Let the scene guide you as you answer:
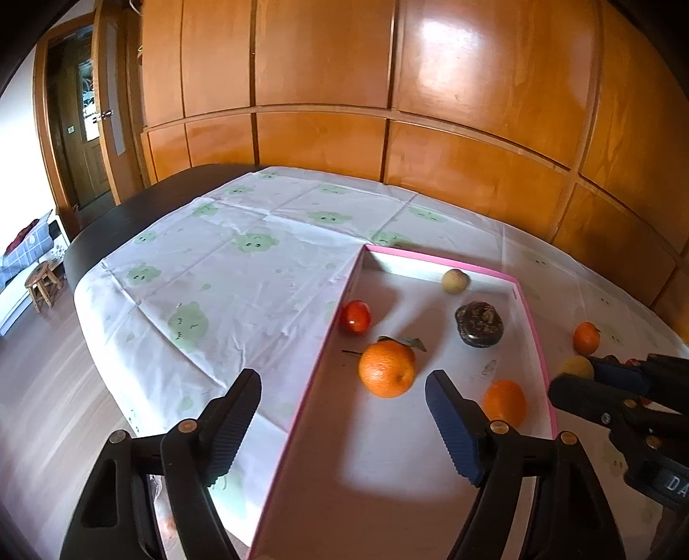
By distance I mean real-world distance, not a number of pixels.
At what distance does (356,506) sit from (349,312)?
0.485 feet

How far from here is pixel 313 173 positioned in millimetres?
548

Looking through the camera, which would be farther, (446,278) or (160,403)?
(446,278)

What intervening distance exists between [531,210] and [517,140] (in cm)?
14.2

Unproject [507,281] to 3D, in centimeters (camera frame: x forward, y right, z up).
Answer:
(25.7, 18.7, 2.1)

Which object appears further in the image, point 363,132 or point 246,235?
point 363,132

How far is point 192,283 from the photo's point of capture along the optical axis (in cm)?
27.6

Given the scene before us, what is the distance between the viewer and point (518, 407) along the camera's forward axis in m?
0.149

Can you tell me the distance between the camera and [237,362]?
0.204 meters

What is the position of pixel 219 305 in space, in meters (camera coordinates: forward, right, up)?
(0.253, -0.127, -0.005)

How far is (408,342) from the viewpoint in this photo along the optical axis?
224 mm

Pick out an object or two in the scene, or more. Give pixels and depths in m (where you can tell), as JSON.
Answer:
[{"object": "tomato", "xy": [356, 317], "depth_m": 0.215}, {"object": "leaf", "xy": [413, 344]}, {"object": "pale round fruit", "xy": [455, 281], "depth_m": 0.259}, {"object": "greenish-brown round fruit", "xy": [579, 367]}, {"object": "stool", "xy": [43, 282]}, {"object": "dark brown fruit", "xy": [479, 324], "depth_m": 0.212}]

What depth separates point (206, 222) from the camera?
0.385m

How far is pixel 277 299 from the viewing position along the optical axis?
26.2 centimetres

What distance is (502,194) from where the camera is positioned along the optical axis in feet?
1.369

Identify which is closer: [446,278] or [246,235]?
[446,278]

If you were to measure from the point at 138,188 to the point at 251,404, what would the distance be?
257.0 centimetres

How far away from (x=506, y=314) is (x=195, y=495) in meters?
0.303
